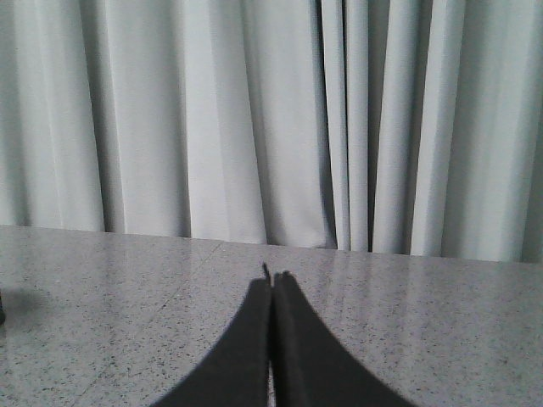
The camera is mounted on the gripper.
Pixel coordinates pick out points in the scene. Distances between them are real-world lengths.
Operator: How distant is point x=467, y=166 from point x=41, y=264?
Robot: 0.633 meters
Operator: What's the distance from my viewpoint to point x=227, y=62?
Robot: 0.641 meters
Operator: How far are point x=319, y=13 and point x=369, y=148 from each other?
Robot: 0.219 meters
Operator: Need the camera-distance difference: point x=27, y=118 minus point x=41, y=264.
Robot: 0.182 meters
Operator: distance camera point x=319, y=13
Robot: 0.634 meters
